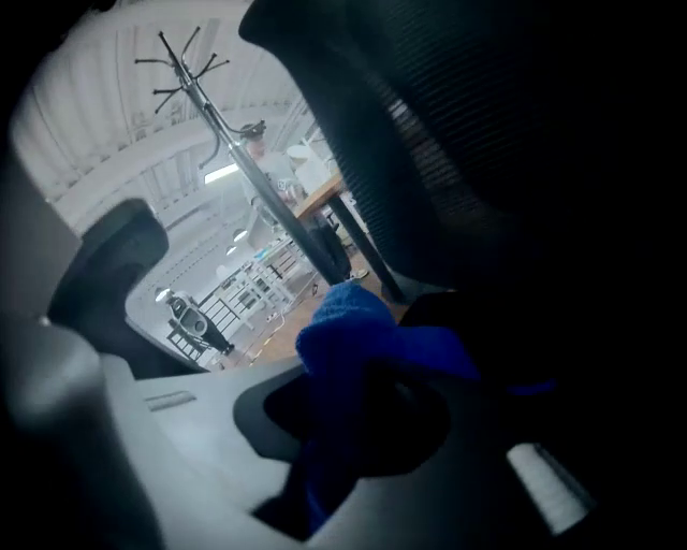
<question>Determine whether pixel <308, 377> or pixel <313, 129> is closer to the camera.</question>
<answer>pixel <308, 377></answer>
<question>I want to know how far pixel <313, 129> is from pixel <308, 377>. [m] Digits only.</question>
<answer>3.24</answer>
<question>Camera distance of pixel <248, 363>? [m] Digits only.</question>
<answer>1.41</answer>
